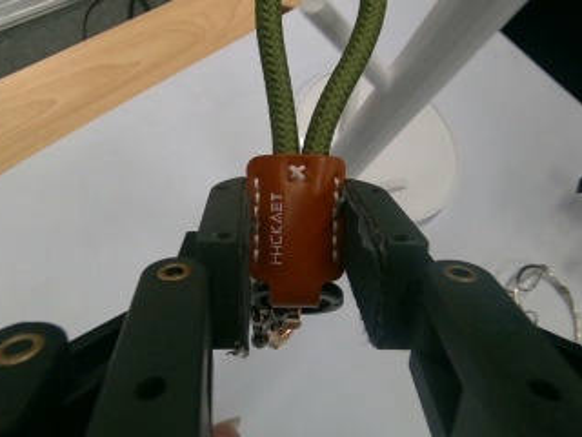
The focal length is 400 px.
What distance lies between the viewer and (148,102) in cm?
33.1

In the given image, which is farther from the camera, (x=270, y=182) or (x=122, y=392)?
(x=270, y=182)

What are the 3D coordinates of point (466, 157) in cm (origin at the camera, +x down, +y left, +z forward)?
(-6.3, -18.2, 41.9)

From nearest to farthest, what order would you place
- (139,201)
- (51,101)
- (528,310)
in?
(139,201), (51,101), (528,310)

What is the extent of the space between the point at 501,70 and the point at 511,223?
0.209 meters

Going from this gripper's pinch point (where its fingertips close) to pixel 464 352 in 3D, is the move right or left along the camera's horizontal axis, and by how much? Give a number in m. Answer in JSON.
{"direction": "right", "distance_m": 0.026}

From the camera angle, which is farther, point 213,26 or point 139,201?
point 213,26

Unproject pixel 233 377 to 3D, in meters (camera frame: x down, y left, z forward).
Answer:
(0.111, 0.040, 0.273)

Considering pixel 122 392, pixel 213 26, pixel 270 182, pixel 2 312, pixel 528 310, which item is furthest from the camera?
pixel 213 26

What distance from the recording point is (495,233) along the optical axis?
0.393 metres

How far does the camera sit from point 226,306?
77 mm

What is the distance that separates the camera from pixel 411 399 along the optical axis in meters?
0.306

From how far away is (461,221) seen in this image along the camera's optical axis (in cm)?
38.6

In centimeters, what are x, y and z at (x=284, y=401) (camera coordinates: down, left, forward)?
(12.9, 0.5, 27.7)

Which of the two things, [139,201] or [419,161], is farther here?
[419,161]

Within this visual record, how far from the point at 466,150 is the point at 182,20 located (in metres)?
0.324

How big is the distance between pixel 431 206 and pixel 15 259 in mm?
334

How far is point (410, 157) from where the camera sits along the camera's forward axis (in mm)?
379

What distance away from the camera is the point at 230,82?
36.3cm

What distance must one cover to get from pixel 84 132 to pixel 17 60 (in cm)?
91.0

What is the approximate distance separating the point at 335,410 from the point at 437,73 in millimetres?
239

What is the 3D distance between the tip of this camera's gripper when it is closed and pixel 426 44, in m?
0.077

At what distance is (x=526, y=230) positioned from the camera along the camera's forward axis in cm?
40.7

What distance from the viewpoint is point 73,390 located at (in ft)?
0.193

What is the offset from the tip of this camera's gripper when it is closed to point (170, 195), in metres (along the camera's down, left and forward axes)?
(-0.013, 0.095, 0.199)

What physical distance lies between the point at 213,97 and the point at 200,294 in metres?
0.316

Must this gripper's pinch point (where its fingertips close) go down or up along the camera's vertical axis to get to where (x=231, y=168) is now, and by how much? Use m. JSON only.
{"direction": "up", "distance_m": 0.038}
